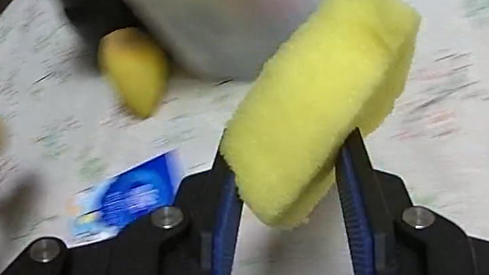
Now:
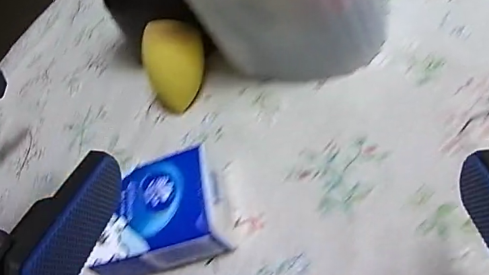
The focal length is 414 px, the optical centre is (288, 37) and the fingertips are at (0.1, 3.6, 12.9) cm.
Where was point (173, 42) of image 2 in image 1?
[134, 50]
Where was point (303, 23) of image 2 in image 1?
[255, 30]
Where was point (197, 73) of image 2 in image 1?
[160, 78]
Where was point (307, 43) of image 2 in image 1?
[261, 47]
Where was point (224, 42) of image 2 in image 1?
[183, 49]
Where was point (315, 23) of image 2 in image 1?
[267, 29]
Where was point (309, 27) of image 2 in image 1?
[261, 33]
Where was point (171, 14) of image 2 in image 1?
[128, 23]
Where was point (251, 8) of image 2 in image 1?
[205, 19]
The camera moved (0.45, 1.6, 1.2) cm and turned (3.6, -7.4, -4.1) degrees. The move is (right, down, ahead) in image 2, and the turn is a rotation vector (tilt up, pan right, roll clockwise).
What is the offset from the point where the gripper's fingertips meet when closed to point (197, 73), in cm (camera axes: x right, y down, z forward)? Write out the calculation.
Same point in image 1: (160, 78)
Lens distortion: small
Without the rotation = (160, 78) rotated by (-3.6, 7.4, 4.1) degrees = (212, 96)
Parallax in y = 96 − 73 = 23 px
Pixels from centre = 96 − 37 = 59 px
Depth = (focal length × move down − pixels from centre × move ahead) ÷ parallax = (414 × 1.6 − 59 × 1.2) ÷ 23 = (662.4 − 70.8) ÷ 23 = 591.6 ÷ 23 = 25.7 cm
Right of the camera ≈ -5.8 cm
Down from the camera ≈ 2.3 cm
Offset = (right, down, depth) − fingertips = (-5.8, 2.3, 25.7) − (0.1, 3.6, 12.9) = (-5.9, -1.3, 12.8) cm
Is that point where the fingertips would close? no
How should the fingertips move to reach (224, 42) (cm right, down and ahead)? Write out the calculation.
Same point in image 1: (183, 49)
Lens distortion: small
Without the rotation = (183, 49) rotated by (-3.6, 7.4, 4.1) degrees = (237, 69)
Parallax in y = 69 − 42 = 27 px
Pixels from centre = 69 − 37 = 32 px
Depth = (focal length × move down − pixels from centre × move ahead) ÷ parallax = (414 × 1.6 − 32 × 1.2) ÷ 27 = (662.4 − 38.4) ÷ 27 = 624 ÷ 27 = 23.1 cm
Right of the camera = (x − centre x) × depth ÷ focal length = (224 − 288) × 23.1 ÷ 414 = -3.6 cm
Down from the camera = (y − centre y) × depth ÷ focal length = (42 − 37) × 23.1 ÷ 414 = 0.3 cm
Offset = (right, down, depth) − fingertips = (-3.6, 0.3, 23.1) − (0.1, 3.6, 12.9) = (-3.7, -3.3, 10.2) cm
Is that point where the fingertips would close? no
